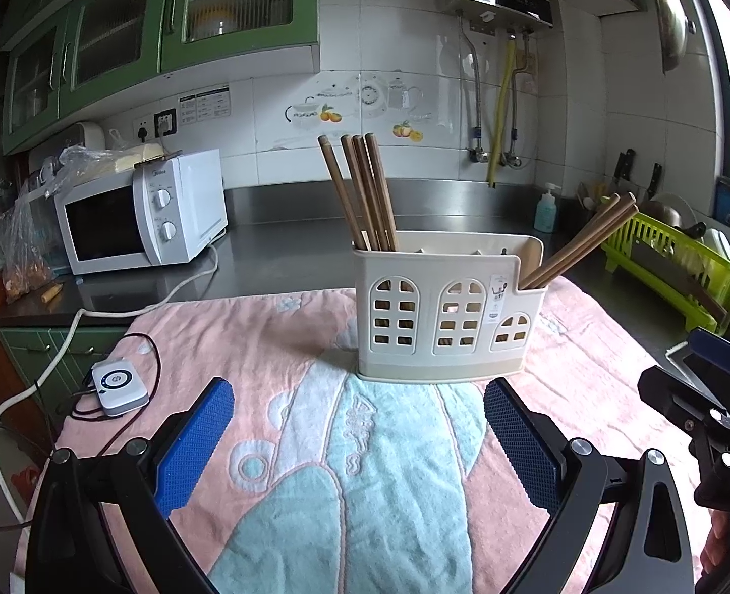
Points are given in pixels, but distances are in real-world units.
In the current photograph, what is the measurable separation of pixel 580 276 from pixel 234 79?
107.6 cm

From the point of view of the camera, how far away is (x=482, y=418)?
0.268m

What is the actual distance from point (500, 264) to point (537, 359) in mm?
165

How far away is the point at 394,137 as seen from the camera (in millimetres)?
887

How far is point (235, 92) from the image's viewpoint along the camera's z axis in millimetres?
743

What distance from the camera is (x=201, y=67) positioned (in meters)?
0.494

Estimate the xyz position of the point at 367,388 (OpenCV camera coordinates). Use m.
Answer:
(0.002, 0.094, 0.311)

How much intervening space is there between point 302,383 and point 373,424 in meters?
0.091

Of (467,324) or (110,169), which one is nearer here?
(467,324)

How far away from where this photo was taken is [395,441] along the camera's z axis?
25.2 cm

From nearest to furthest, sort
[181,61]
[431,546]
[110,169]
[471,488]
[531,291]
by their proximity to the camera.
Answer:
[431,546] → [471,488] → [531,291] → [181,61] → [110,169]

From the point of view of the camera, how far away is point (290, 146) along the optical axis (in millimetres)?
860

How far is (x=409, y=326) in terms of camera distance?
28.9 cm

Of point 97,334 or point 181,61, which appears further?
point 181,61

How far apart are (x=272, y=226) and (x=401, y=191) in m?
0.419

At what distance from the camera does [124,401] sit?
0.793 feet

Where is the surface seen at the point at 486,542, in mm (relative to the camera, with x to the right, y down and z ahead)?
(89, 178, 160)
